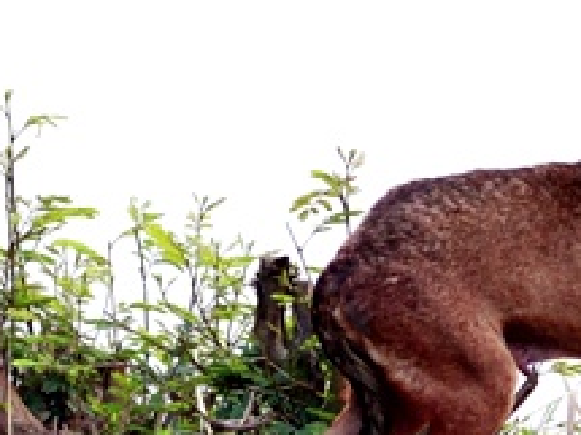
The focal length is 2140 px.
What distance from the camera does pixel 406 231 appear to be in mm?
7990

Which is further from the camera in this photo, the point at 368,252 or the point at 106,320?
the point at 106,320

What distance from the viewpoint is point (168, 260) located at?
10235 millimetres

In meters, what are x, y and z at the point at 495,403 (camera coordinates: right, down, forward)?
(0.76, 0.69, 7.85)

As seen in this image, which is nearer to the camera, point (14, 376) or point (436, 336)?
point (436, 336)

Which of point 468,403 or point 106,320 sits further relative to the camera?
point 106,320

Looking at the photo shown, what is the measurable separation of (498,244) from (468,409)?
0.66 m

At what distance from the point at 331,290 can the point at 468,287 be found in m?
0.52

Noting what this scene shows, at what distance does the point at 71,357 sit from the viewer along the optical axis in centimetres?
1082

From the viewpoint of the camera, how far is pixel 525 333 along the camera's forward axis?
8198 millimetres

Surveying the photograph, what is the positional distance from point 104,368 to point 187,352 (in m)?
0.71

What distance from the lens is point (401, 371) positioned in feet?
25.8

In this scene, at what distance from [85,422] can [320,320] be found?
3118mm

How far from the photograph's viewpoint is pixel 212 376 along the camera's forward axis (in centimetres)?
989

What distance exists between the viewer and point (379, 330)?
7.85 metres

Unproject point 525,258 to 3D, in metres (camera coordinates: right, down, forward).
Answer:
(0.89, 0.15, 8.11)

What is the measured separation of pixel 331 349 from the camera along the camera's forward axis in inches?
319

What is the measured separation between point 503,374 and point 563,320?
1.51ft

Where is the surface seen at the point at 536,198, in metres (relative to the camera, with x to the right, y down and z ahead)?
(0.95, -0.08, 8.28)

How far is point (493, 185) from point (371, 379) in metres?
0.92

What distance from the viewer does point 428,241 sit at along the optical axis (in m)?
7.96
